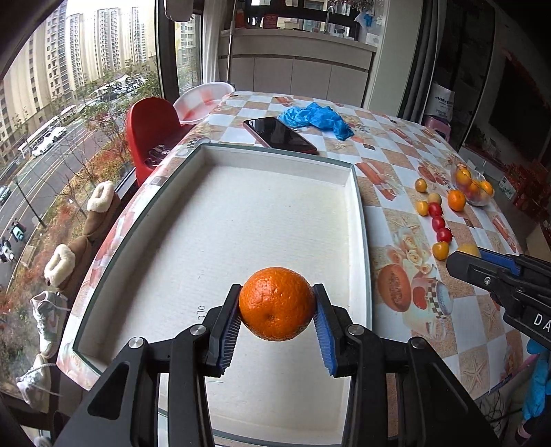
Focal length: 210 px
- What's the range from the camera to the white tray located at (358, 220)? Use a full sentence.
- In camera coordinates, the white tray located at (358, 220) has a depth of 196 mm.
- i need the depth for the orange located at (277, 303)
Use a full sentence.
- Looking through the camera, the orange located at (277, 303) is about 91 mm away.
- Depth order question: does the point at (289, 301) come after the point at (372, 71) going away from the camera? Write 1 for yes and 0 for no.
- 0
- Kindly provide the distance between the point at (212, 400) and the white tray located at (358, 220). Use a full sentence.
- The Euclidean distance from the point at (212, 400) to the white tray located at (358, 220) measures 200 mm.
- Does the point at (253, 414) or the point at (411, 323) sit farther from the camera? Use a full sentence.
- Checking the point at (253, 414) against the point at (411, 323), the farther from the camera turns out to be the point at (411, 323).
- Which has the lower depth value, the point at (331, 262) or the point at (188, 323)? Use a full sentence.
- Weighing the point at (331, 262) against the point at (188, 323) for camera distance, the nearer is the point at (188, 323).
